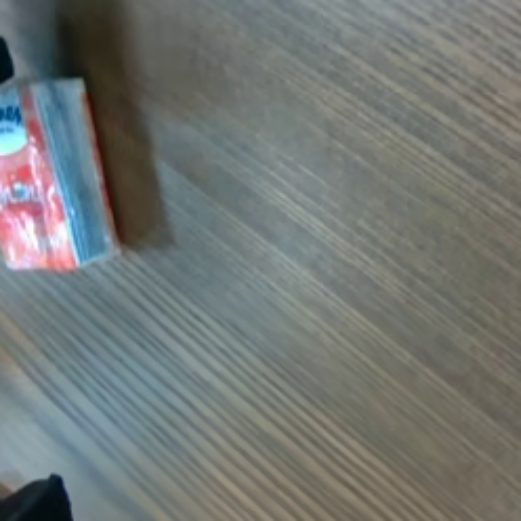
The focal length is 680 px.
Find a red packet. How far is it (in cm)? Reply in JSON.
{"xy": [36, 141], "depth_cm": 26.5}
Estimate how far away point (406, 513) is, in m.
0.259
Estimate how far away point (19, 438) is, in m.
0.385
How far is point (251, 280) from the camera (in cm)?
26.4
